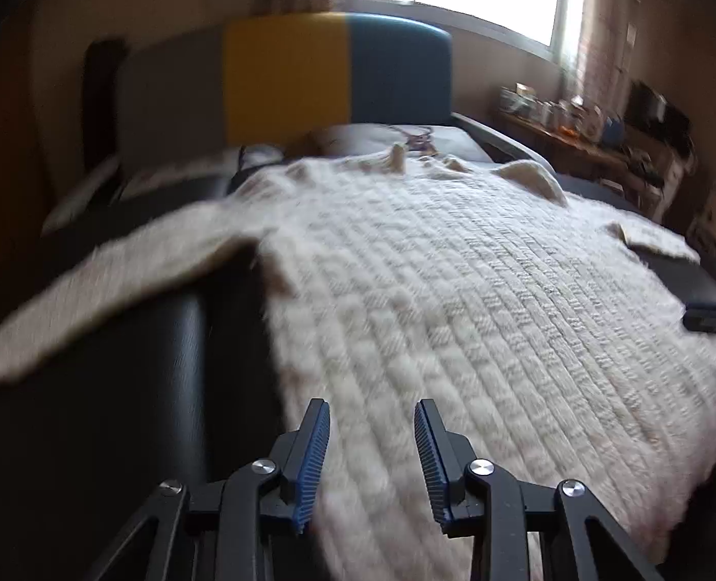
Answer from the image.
(1) Can you tell how far the surface at (487, 76) is from the camera? [inches]
Solution: 45.4 in
(2) How far is the surface at (451, 270) away from the surface at (489, 203)? [inches]
Solution: 6.9 in
(3) For this image, determine the depth of the surface at (489, 203). [inches]
Solution: 13.9 in
(4) Depth-wise, the surface at (451, 270) or the surface at (542, 355): which comes first?
Solution: the surface at (542, 355)
(5) Next, the distance between the surface at (487, 76) and the surface at (477, 398). [inches]
Solution: 62.1 in
(6) Depth to the surface at (477, 398), please. [inches]
Solution: 6.0 in
(7) Camera distance of the surface at (518, 347)? [inches]
Solution: 7.1 in
(8) I'd like to know the distance between the surface at (518, 347) and the surface at (380, 142). [inches]
Solution: 29.2 in
